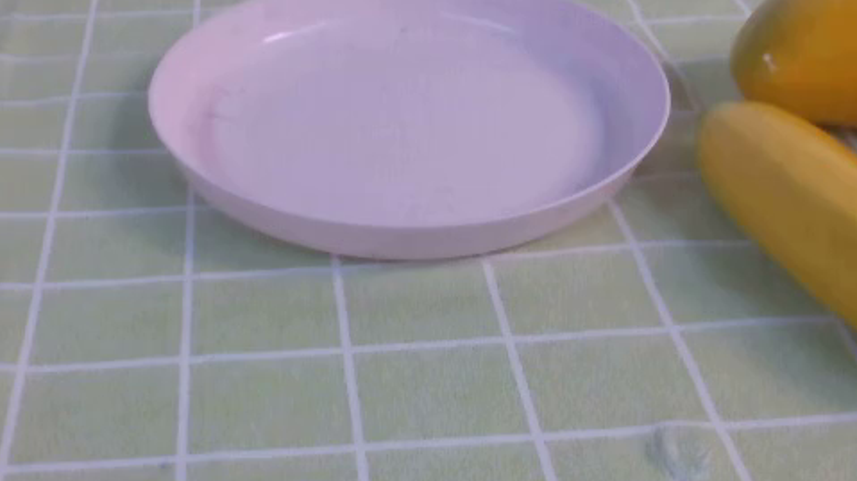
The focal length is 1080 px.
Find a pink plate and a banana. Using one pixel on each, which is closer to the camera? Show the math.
Pink plate: pixel (408, 106), depth ~ 42.0 cm
Banana: pixel (800, 195), depth ~ 31.8 cm
Compare the depths: 31.8 < 42.0
Closer to the camera: banana
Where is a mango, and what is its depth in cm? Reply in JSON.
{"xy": [813, 47], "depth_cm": 36.7}
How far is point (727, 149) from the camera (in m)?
0.35
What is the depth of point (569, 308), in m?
0.33
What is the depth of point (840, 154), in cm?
32.8
